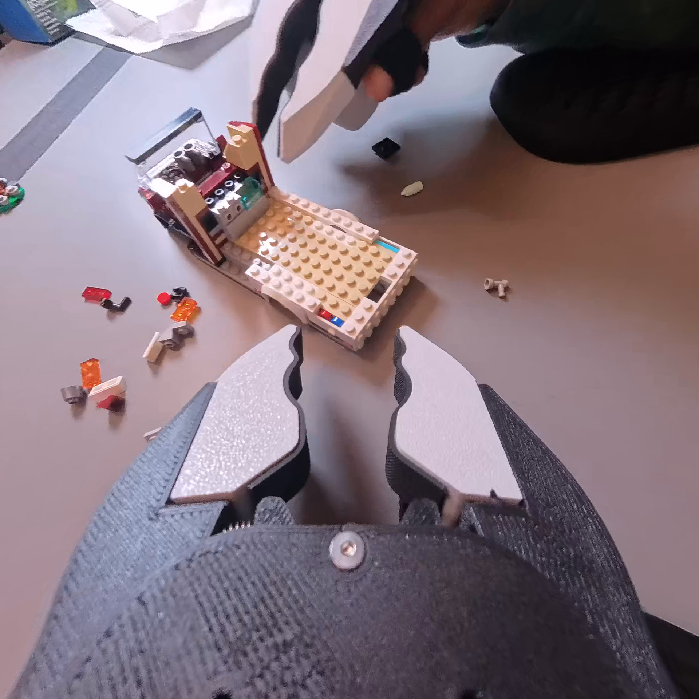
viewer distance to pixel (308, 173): 22.9 cm.
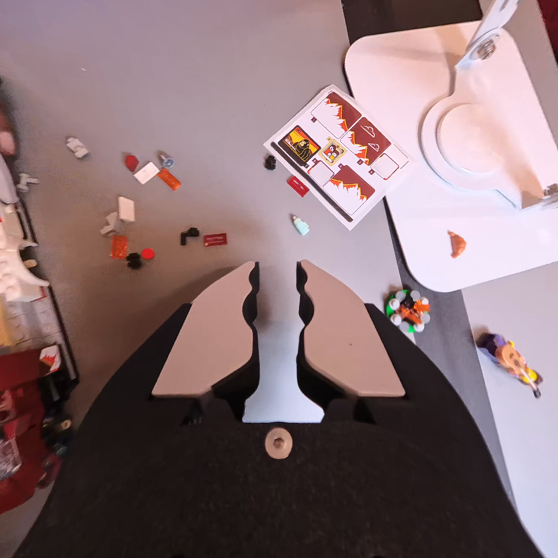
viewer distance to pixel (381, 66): 20.1 cm.
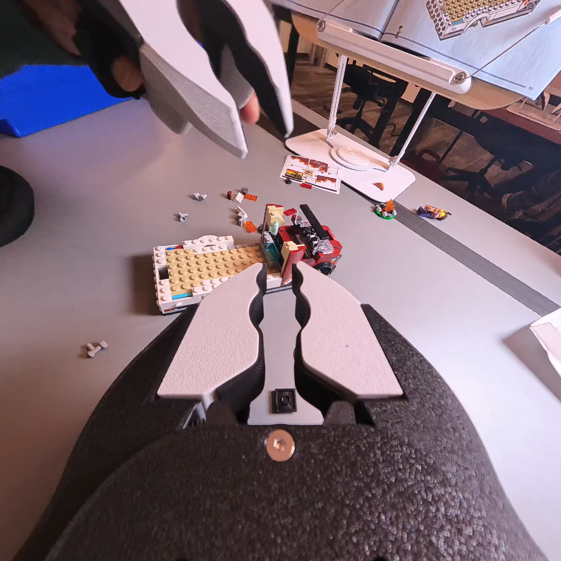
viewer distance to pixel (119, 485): 4.4 cm.
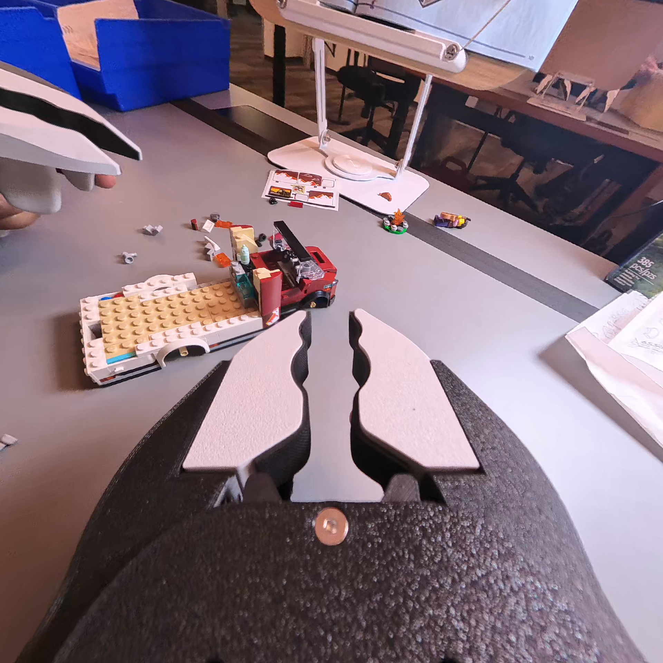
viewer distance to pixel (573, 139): 114.0 cm.
